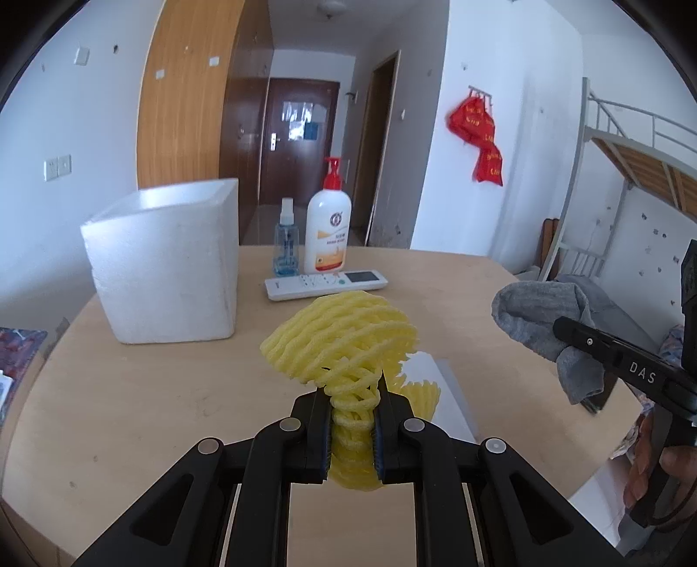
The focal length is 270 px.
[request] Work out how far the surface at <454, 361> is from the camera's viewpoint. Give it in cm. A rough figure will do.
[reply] 31 centimeters
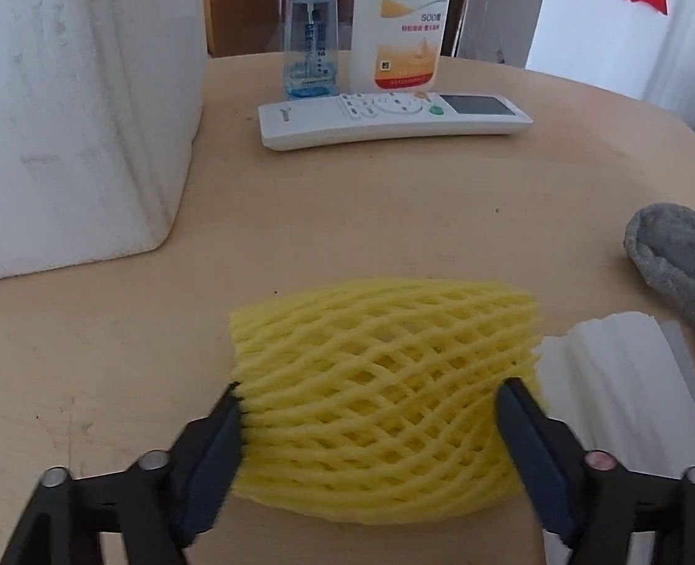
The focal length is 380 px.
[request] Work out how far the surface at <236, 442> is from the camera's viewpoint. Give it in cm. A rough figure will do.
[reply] 9 centimeters
